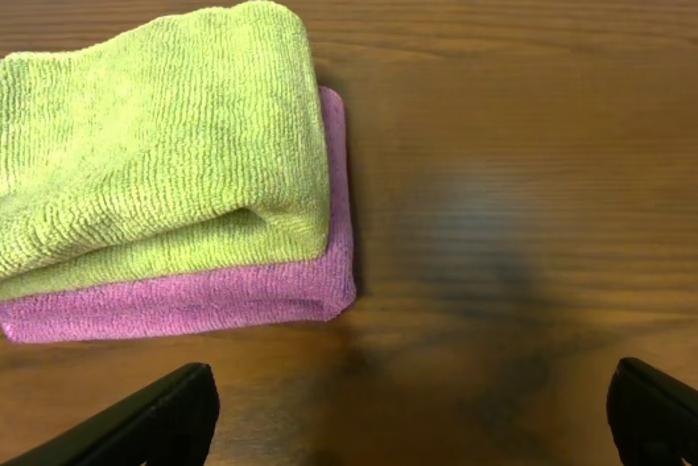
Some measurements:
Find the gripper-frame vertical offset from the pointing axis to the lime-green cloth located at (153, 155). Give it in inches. Shift 1.3 inches up.
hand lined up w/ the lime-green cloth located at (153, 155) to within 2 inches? No.
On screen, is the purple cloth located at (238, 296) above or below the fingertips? In the photo, the purple cloth located at (238, 296) is above the fingertips.
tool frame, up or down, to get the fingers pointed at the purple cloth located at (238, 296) Move the gripper down.
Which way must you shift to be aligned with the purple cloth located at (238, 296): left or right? It's left for the purple cloth located at (238, 296).
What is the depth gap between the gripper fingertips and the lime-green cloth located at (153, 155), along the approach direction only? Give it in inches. It's 2.4 inches.
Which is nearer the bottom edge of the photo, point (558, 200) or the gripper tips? The gripper tips are nearer the bottom of the photo than point (558, 200).
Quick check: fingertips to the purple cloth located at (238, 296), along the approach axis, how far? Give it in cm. 6.9 centimetres in the pointing direction.
